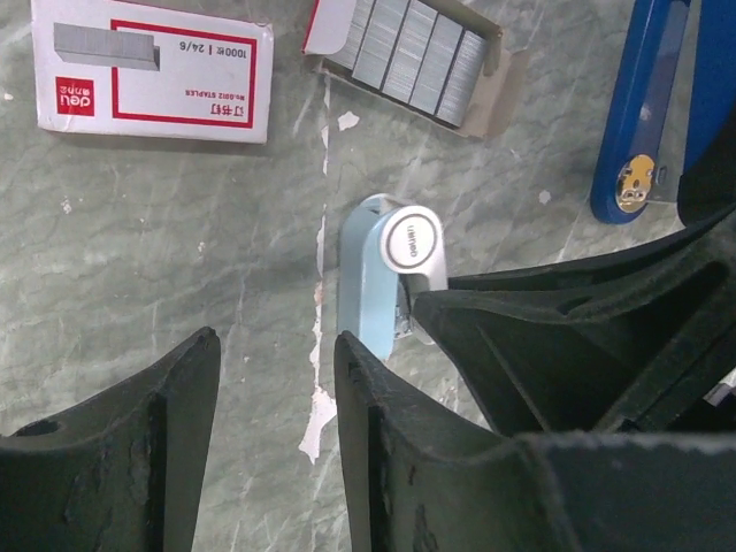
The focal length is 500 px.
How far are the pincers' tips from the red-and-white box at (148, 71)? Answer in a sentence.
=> Right now, the red-and-white box at (148, 71) is 8.7 cm from the gripper tips.
